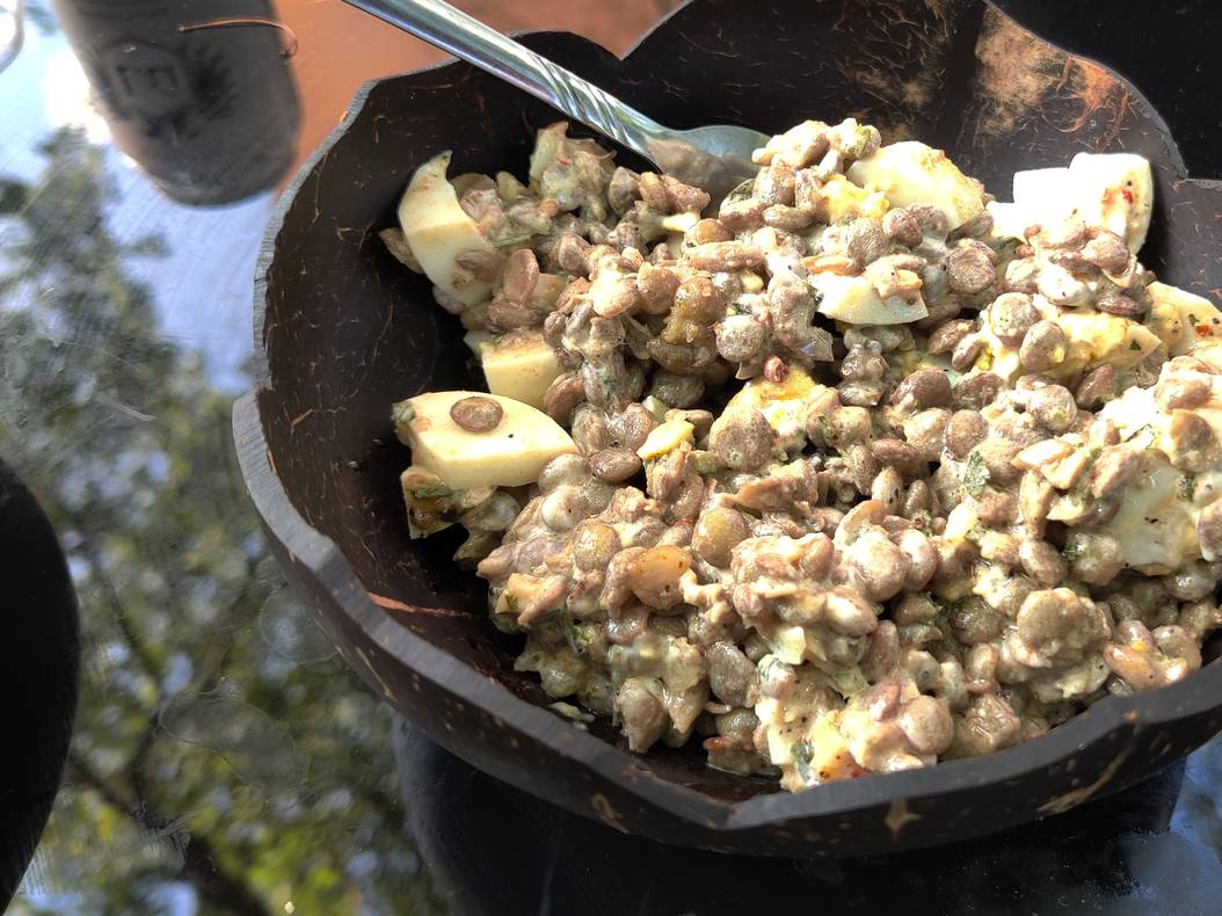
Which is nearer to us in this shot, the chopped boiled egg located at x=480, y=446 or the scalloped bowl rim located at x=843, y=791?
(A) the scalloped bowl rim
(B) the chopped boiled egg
A
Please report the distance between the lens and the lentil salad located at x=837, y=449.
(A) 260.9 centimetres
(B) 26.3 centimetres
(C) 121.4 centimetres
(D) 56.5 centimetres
B
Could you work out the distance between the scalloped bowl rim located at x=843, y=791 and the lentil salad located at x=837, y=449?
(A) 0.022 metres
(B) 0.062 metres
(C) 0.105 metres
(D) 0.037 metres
B
